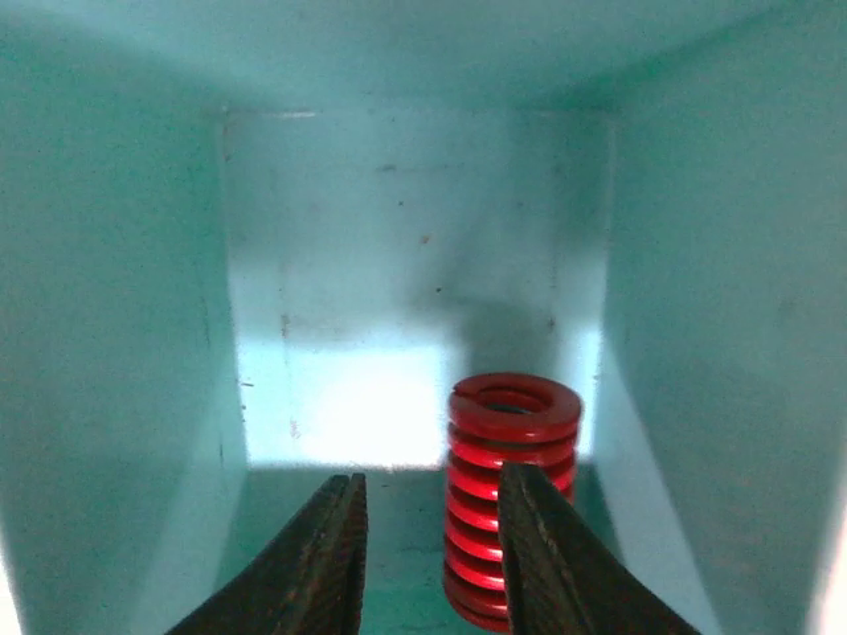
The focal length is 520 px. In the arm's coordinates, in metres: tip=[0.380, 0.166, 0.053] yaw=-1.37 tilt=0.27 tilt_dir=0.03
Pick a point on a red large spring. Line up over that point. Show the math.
Red large spring: pixel (515, 423)
Where the gripper would land: (419, 414)
Offset right in the picture ≈ 0.019 m
Offset up in the picture ≈ 0.008 m
Picture right, in the arm's axes = (cos(yaw), sin(yaw)) = (cos(-1.37), sin(-1.37)) = (0.199, -0.980)
Picture up, in the arm's axes = (-sin(yaw), cos(yaw)) = (0.980, 0.199)
Move = offset right * picture right + offset up * picture up = 0.019 * (0.199, -0.980) + 0.008 * (0.980, 0.199) = (0.012, -0.017) m
Target = tip + move = (0.380, 0.166) + (0.012, -0.017) = (0.392, 0.149) m
Distance to move = sqrt(0.012^2 + (-0.017)^2) = 0.021 m
Lined up before moving (within 0.02 m)? 0.021 >= 0.02, so no
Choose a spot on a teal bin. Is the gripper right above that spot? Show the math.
Teal bin: pixel (121, 398)
Where the gripper would land: (419, 414)
Offset right in the picture ≈ -0.050 m
Offset up in the picture ≈ 0.022 m
Picture right, in the arm's axes = (cos(yaw), sin(yaw)) = (cos(-1.37), sin(-1.37)) = (0.199, -0.980)
Picture up, in the arm's axes = (-sin(yaw), cos(yaw)) = (0.980, 0.199)
Move = offset right * picture right + offset up * picture up = -0.050 * (0.199, -0.980) + 0.022 * (0.980, 0.199) = (0.012, 0.053) m
Target = tip + move = (0.380, 0.166) + (0.012, 0.053) = (0.392, 0.219) m
Distance to move = sqrt(0.012^2 + 0.053^2) = 0.054 m
Lined up (within 0.02 m)? 0.054 >= 0.02, so no
